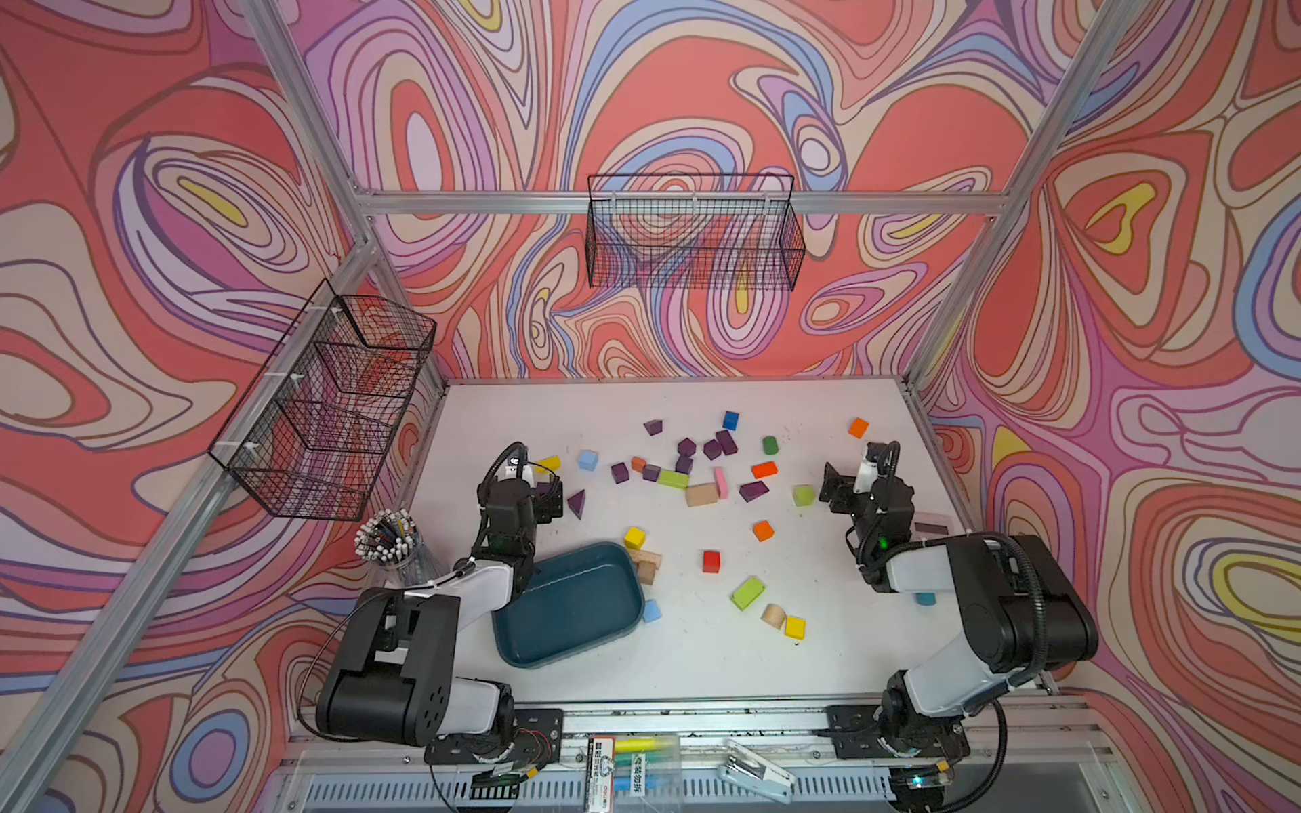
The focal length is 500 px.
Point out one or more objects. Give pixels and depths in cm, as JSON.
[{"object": "purple flat brick", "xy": [749, 491], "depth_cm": 101.8}, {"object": "natural wood block", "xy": [697, 495], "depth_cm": 101.6}, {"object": "lime green long brick", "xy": [679, 480], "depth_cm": 104.4}, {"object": "purple cube brick", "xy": [728, 444], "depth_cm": 109.6}, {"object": "yellow cube brick", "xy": [795, 628], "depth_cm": 85.0}, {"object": "round wood brick", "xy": [774, 614], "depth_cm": 86.1}]
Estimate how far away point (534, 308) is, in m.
1.108
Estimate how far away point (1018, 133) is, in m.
0.837
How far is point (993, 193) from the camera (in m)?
0.910
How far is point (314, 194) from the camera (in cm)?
82.0
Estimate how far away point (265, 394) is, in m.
0.688
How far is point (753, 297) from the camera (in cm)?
110.0
